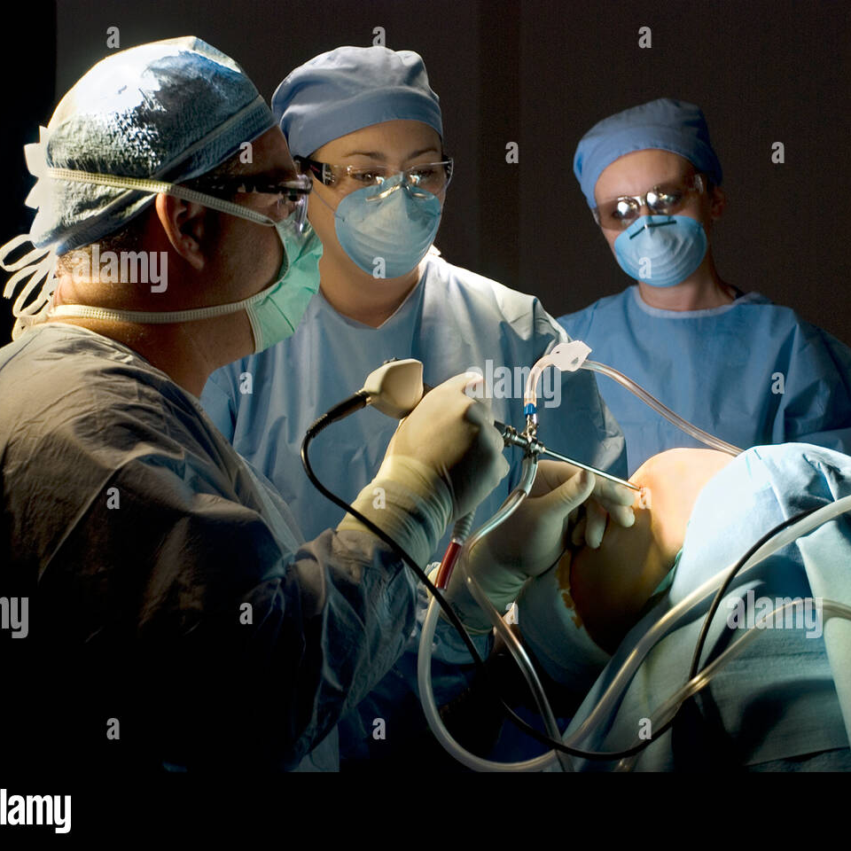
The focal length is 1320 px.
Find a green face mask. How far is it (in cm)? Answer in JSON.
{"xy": [260, 306], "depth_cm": 111.4}
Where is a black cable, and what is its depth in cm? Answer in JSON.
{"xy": [440, 600], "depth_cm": 98.7}
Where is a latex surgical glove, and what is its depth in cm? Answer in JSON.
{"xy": [433, 470], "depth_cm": 102.5}
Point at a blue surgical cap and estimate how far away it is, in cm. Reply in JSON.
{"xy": [126, 140], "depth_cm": 103.7}
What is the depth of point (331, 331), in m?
1.47
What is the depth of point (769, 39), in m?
1.39
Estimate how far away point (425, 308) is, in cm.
151.2
